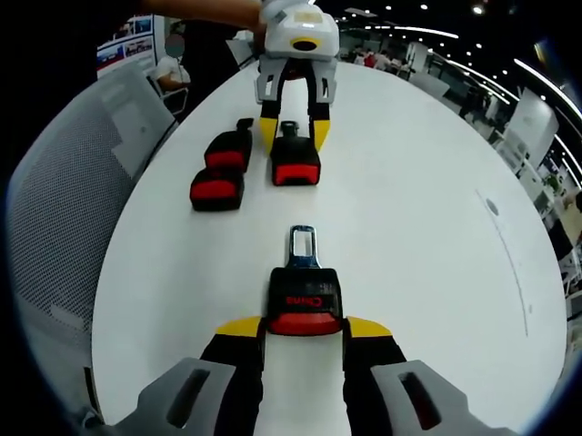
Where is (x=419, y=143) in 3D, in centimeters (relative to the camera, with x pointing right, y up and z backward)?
(25.4, 16.7, -31.4)

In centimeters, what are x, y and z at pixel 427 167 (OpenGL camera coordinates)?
(22.7, 9.9, -26.6)

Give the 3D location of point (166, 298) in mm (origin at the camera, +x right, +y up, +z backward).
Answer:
(-114, -65, -133)

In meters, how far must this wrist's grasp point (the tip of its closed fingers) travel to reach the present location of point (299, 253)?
0.052

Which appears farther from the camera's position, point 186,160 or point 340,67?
point 340,67

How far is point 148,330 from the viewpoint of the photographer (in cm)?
11.3

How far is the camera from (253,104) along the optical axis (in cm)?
35.6

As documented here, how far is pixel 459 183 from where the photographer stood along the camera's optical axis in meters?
0.256

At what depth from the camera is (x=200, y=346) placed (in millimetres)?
116

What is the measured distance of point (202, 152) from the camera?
0.814 feet

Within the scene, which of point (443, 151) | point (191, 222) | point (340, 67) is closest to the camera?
point (191, 222)

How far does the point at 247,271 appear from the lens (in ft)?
0.509

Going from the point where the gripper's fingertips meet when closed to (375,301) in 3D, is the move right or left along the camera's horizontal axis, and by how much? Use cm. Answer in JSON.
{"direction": "right", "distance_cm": 6.3}

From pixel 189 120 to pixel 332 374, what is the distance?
1.530ft

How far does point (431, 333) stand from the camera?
0.125 meters

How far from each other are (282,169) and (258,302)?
0.424ft

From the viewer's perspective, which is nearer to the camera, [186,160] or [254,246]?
[254,246]

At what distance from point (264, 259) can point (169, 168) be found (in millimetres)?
202

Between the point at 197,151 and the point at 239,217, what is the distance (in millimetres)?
154

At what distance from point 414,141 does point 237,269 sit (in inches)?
15.53

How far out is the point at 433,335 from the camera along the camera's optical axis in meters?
0.124

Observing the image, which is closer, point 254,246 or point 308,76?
point 254,246

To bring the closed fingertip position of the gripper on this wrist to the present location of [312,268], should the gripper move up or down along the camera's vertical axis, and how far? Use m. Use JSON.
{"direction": "up", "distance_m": 0.030}

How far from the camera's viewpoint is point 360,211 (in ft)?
0.652

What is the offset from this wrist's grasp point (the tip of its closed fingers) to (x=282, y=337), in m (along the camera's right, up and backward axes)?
(-0.015, -0.023, -0.002)

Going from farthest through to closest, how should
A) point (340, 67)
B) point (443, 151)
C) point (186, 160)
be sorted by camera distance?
1. point (340, 67)
2. point (443, 151)
3. point (186, 160)

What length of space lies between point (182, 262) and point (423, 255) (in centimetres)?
24.1
